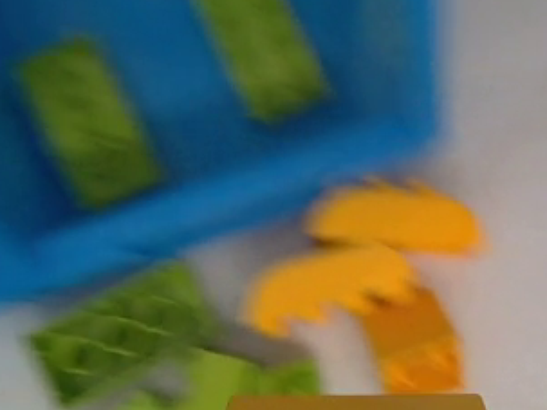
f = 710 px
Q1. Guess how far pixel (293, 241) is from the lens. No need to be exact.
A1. 29 cm.

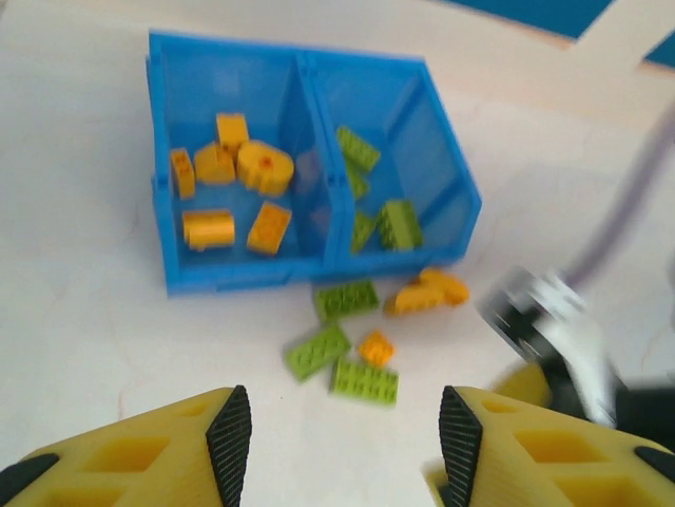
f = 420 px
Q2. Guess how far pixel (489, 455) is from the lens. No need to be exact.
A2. 7 cm.

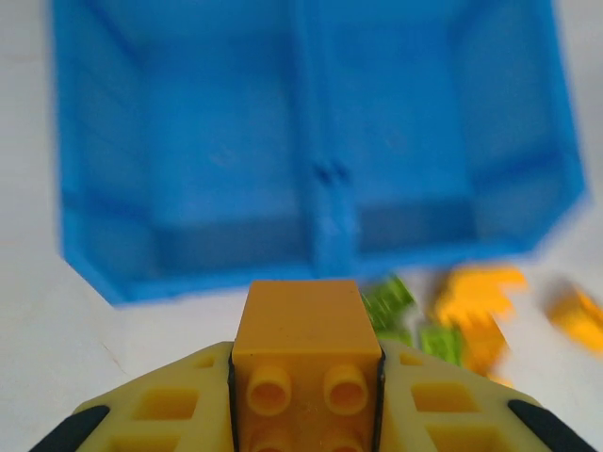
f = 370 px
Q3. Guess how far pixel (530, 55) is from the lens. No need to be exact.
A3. 25 cm.

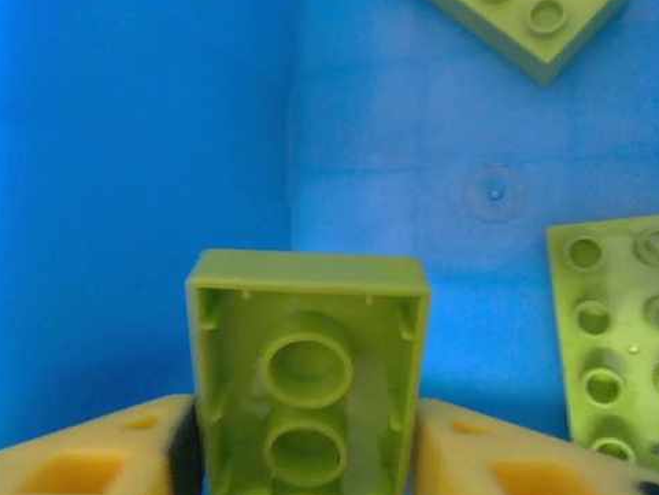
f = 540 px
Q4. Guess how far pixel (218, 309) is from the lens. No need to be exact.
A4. 8 cm.

